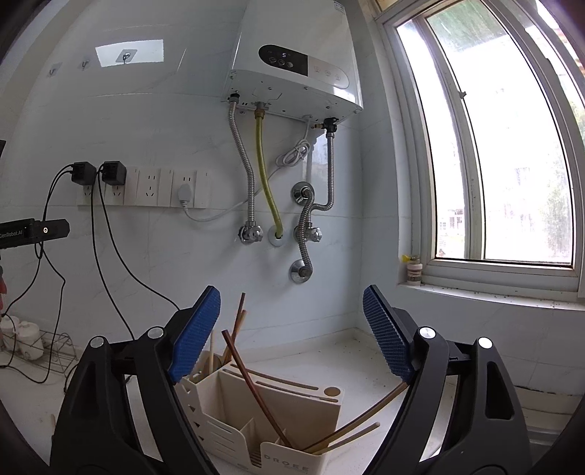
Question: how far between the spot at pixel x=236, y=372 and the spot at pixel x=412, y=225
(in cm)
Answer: 57.4 cm

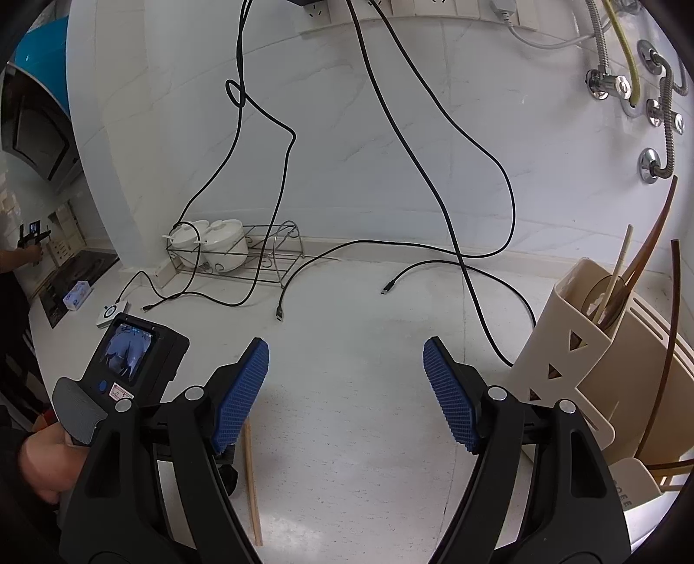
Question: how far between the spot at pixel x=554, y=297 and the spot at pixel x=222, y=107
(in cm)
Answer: 53.6 cm

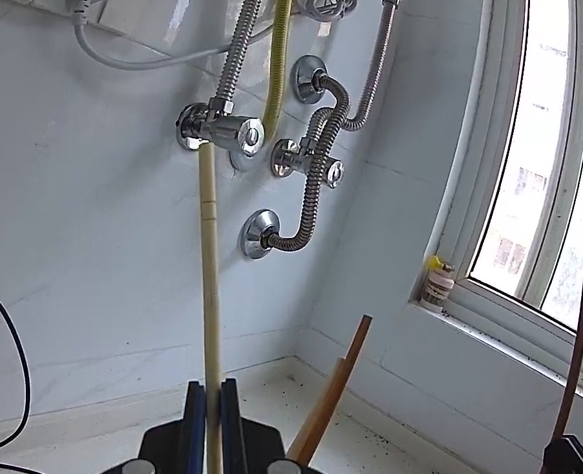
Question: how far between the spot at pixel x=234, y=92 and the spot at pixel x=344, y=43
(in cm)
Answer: 22.5 cm

